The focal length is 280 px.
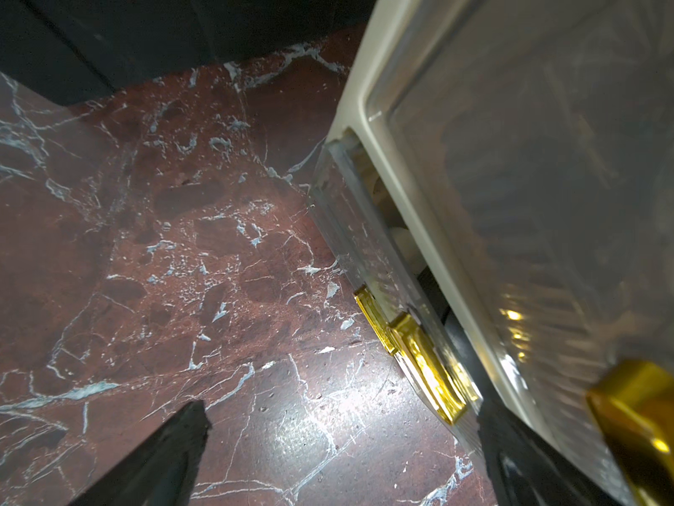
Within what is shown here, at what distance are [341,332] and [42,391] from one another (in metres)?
0.22

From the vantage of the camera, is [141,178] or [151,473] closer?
[151,473]

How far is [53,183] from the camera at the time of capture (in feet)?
0.69

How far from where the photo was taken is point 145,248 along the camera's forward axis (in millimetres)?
221

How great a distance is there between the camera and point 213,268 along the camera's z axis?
230 mm

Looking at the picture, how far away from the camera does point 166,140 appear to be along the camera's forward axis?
22.3 cm

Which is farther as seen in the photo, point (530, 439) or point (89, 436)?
point (89, 436)

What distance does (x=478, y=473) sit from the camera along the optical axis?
27.7 centimetres

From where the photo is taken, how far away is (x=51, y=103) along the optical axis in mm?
209

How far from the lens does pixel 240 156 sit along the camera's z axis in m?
0.23

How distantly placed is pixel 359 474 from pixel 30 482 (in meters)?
0.25

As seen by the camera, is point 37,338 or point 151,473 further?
point 37,338

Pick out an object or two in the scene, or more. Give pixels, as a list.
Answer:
- gold handle [423, 363]
- clear drawer [354, 236]

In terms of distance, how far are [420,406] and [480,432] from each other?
19.1 cm

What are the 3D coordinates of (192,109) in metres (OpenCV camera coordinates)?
(-0.115, -0.107, 0.227)

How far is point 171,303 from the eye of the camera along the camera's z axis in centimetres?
22.5

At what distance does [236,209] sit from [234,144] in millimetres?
50

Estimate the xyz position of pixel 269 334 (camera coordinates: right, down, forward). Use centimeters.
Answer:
(-5.6, 6.4, 23.9)
